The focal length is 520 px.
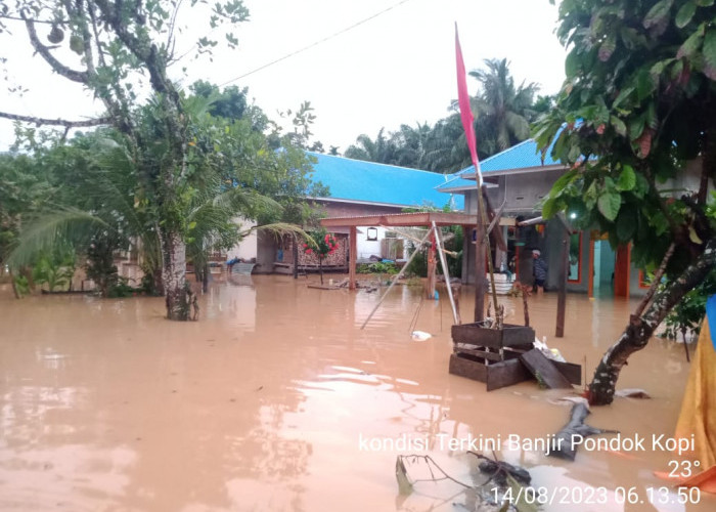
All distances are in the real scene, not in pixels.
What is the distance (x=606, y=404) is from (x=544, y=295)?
10322 mm

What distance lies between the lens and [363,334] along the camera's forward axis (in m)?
8.78

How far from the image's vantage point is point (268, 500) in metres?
3.28

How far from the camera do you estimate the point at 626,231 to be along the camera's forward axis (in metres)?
4.02

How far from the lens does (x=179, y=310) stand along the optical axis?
9.62 meters

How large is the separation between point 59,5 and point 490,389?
318 inches

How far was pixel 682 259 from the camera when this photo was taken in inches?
180

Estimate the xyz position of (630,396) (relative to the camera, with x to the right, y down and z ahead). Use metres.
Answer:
(2.82, 1.46, 5.35)

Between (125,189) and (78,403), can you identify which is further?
(125,189)

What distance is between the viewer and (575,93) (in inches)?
163

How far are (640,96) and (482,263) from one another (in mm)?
3311

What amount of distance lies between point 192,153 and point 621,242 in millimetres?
6843

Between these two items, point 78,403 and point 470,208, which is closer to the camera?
point 78,403

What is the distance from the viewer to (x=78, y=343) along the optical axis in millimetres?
7711

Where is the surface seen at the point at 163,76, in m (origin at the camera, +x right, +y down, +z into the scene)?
(-3.18, -2.93, 8.42)

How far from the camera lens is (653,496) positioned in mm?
3391

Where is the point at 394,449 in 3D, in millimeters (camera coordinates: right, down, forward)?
(287, 1523, 4078)

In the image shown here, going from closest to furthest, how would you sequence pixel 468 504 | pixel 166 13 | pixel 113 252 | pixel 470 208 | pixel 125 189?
pixel 468 504
pixel 166 13
pixel 125 189
pixel 113 252
pixel 470 208

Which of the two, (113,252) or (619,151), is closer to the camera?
(619,151)

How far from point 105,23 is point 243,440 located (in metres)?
6.77

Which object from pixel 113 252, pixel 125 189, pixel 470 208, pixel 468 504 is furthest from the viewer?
pixel 470 208

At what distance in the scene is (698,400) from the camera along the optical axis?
3803mm

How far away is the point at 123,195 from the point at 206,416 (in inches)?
290
